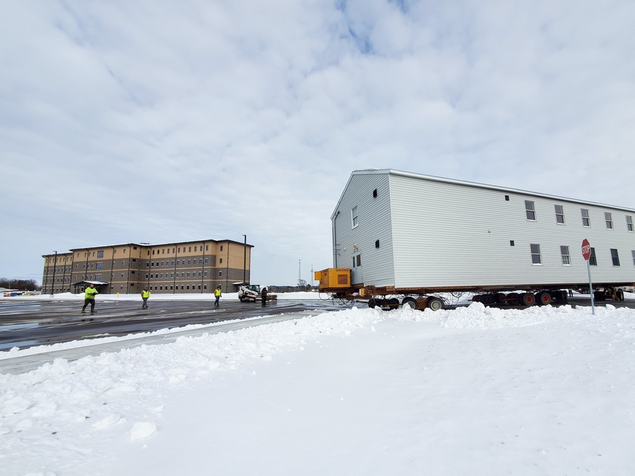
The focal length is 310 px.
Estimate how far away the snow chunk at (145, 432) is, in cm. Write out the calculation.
Opposite edges: (130, 434), (157, 428)
Real size ≈ 27.7 cm
Size in pixels = sqrt((157 - 130)^2 + (434 - 428)^2) = 28 px
Distance = focal length * real size / size in pixels = 310 * 27.7 / 28 = 306.7 cm
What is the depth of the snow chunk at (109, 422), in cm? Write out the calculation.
Opposite edges: (93, 428), (121, 415)
Real size ≈ 31.7 cm
Size in pixels = sqrt((121 - 93)^2 + (428 - 415)^2) = 31 px
Distance = focal length * real size / size in pixels = 310 * 31.7 / 31 = 317.0 cm
